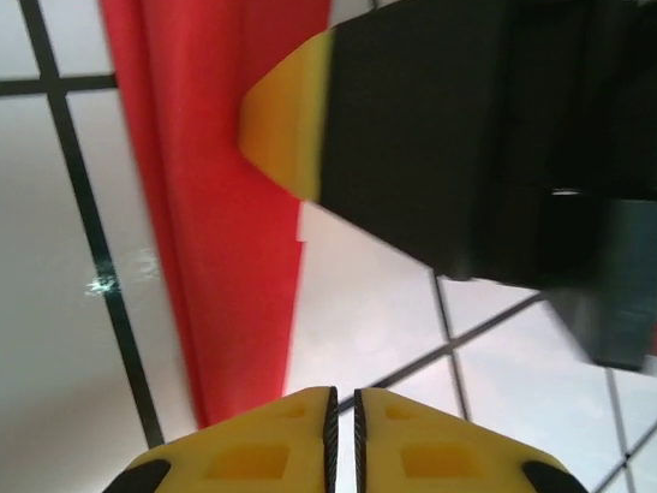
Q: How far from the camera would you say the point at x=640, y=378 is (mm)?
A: 244
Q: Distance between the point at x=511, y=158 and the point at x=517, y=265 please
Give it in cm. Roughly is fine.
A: 2
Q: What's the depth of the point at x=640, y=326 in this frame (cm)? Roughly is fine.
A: 7
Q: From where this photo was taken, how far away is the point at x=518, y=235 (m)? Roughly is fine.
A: 0.09
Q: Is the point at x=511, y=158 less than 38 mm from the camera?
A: no
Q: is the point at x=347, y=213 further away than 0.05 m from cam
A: yes
